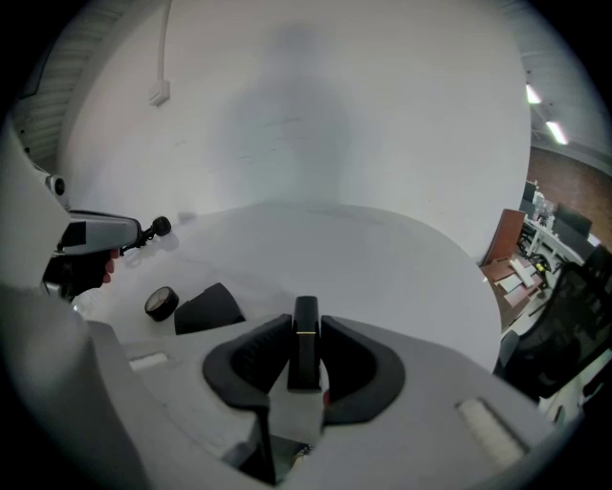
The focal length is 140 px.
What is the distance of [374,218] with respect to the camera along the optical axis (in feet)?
0.995

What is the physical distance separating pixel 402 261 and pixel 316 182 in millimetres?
385

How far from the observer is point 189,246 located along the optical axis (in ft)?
0.976

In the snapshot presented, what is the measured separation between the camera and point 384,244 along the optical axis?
0.219 m

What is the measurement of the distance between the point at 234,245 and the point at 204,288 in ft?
0.373

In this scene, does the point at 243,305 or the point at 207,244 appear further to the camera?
the point at 207,244

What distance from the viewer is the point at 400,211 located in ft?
1.633

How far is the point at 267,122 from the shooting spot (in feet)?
1.199

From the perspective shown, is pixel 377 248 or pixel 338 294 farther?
pixel 377 248

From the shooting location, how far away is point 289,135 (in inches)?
15.30

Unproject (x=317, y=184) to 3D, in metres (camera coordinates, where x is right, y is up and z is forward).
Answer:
(0.032, 0.208, 0.468)

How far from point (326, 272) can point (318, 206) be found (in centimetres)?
27.5

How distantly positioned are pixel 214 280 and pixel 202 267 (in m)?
0.060

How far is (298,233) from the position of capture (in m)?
0.284

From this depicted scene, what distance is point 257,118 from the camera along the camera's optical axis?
35.7 centimetres

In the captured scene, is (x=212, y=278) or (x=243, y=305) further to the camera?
(x=212, y=278)

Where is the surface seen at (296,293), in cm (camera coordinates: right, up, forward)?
(-1.3, -5.5, 16.0)
